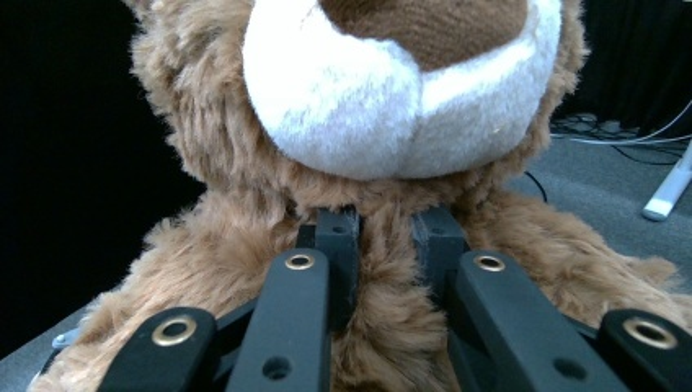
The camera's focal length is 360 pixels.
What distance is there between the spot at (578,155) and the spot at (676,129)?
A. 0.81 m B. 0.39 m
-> B.
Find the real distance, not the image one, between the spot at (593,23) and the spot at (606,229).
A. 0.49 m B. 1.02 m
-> B.
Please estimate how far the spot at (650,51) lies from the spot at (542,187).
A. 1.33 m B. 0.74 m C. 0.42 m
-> B.
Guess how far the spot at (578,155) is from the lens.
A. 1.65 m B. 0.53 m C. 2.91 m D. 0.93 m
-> A.
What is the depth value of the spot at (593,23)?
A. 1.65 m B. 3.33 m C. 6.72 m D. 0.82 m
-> A.
